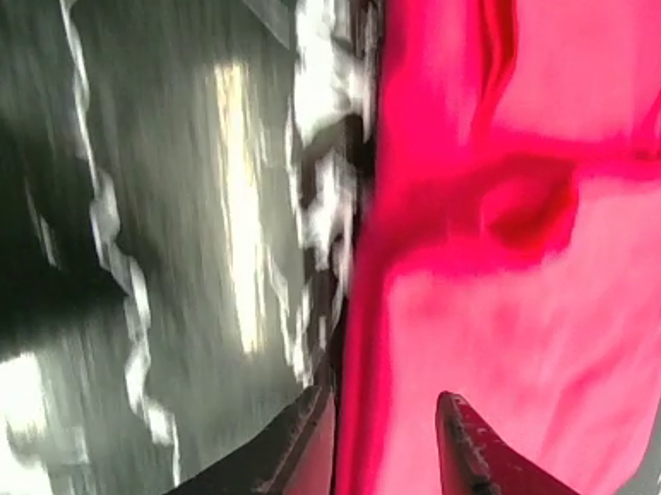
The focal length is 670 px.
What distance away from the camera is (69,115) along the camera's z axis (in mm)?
136

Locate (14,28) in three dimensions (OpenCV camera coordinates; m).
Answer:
(-0.055, -0.038, 0.126)

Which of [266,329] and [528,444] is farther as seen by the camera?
[528,444]

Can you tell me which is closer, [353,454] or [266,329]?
[266,329]

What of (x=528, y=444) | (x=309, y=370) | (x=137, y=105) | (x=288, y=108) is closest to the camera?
(x=137, y=105)

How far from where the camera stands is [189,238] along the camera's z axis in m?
0.160

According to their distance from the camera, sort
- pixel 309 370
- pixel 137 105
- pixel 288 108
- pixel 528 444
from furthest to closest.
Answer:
pixel 528 444 → pixel 309 370 → pixel 288 108 → pixel 137 105

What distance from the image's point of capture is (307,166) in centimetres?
17.5

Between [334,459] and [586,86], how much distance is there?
14.6 cm

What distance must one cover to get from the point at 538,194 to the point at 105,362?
136 mm

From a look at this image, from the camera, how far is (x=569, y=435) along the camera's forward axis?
29.0 cm

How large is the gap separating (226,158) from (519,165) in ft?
0.309

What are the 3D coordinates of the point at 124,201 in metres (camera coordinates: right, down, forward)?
(-0.043, -0.009, 0.148)

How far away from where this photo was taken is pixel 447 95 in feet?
0.596

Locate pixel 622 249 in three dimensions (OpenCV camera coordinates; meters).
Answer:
(0.117, 0.000, 0.259)

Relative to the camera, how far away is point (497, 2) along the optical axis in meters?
0.181

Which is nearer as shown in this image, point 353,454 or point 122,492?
point 122,492

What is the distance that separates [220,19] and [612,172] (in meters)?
0.148

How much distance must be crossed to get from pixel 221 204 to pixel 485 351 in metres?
0.109

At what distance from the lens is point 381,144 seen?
0.183m

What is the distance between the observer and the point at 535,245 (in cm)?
20.4

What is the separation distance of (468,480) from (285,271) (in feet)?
0.335

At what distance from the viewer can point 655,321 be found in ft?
1.010
